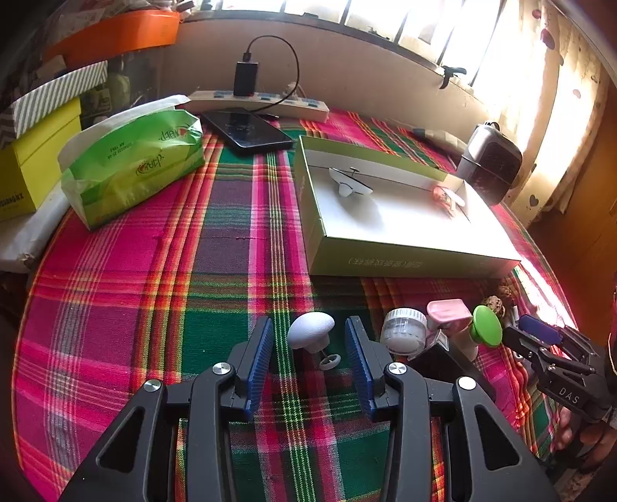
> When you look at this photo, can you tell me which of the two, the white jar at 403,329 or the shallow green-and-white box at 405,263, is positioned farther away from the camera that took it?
shallow green-and-white box
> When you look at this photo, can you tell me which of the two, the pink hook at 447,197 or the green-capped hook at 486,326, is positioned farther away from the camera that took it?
pink hook
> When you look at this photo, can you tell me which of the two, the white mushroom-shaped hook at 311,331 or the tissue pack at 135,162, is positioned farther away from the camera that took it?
tissue pack
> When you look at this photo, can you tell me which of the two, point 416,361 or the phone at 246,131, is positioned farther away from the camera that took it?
phone at 246,131
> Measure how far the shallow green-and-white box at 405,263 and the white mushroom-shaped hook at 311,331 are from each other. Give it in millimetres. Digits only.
87
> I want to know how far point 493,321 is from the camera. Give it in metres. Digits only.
0.130
